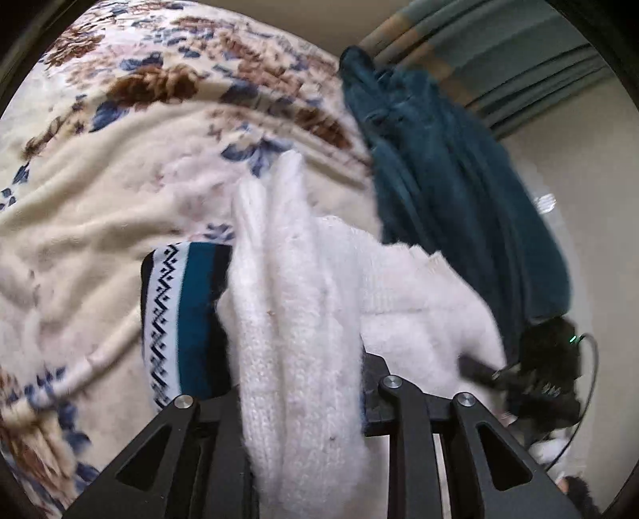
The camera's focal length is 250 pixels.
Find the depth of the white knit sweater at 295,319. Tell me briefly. The camera sees the white knit sweater at 295,319 at a depth of 7.5 centimetres.
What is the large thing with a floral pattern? It looks like a soft blanket or bedspread.
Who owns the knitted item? Can't tell from the photo.
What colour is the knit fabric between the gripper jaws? The knit fabric is white.
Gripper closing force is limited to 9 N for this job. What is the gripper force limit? 9 N
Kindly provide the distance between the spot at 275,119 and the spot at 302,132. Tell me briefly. Straight-line distance, the spot at 275,119 to the spot at 302,132: 4.9 centimetres.
